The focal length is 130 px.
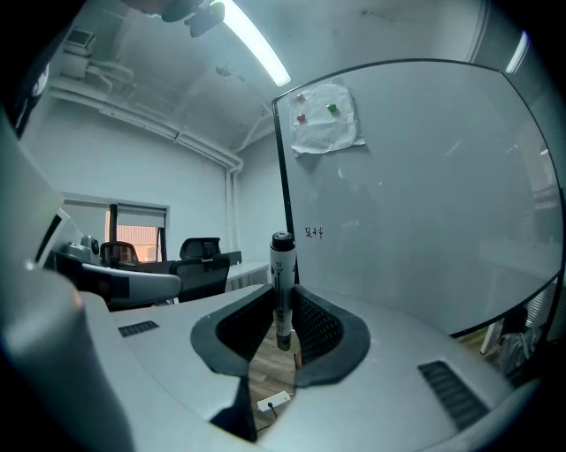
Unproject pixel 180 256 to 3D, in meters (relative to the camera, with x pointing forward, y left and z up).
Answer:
(0.814, 0.736, -0.238)

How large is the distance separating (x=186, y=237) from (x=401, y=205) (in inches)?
96.62

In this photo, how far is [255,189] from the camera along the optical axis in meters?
2.64

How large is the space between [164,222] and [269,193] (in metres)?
1.86

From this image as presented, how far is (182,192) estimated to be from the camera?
1889mm

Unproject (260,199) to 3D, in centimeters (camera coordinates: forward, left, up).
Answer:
(257.2, 44.4, 48.0)

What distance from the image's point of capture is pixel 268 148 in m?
2.59

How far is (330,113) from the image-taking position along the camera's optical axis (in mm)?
323

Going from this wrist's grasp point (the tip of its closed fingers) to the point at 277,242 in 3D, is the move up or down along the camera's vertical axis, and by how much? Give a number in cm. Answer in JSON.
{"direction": "up", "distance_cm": 4.1}

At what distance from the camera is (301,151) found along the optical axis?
0.36 metres

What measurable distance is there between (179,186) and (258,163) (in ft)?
5.20

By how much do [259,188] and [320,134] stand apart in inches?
93.42

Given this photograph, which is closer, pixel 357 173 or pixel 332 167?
pixel 357 173

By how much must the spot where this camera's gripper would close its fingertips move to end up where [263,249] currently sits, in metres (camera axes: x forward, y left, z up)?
(2.398, 0.375, -0.440)

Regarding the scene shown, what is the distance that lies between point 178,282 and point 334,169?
0.38 meters

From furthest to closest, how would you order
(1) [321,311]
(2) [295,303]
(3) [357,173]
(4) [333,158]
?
1. (4) [333,158]
2. (3) [357,173]
3. (2) [295,303]
4. (1) [321,311]

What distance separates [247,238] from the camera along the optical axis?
8.710ft

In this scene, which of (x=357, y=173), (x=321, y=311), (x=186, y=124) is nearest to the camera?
(x=321, y=311)

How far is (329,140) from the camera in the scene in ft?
1.07

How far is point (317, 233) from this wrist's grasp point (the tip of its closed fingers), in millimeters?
254

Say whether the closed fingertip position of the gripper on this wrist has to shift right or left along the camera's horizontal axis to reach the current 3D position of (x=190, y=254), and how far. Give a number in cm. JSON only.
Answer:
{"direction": "left", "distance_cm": 66.7}

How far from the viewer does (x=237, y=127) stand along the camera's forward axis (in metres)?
2.52

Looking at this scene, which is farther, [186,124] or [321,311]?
[186,124]

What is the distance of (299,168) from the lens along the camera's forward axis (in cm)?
37.0

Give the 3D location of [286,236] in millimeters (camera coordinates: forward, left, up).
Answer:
(90, -2, -9)

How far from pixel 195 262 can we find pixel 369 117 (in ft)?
3.88

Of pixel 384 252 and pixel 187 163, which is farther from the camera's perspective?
pixel 187 163
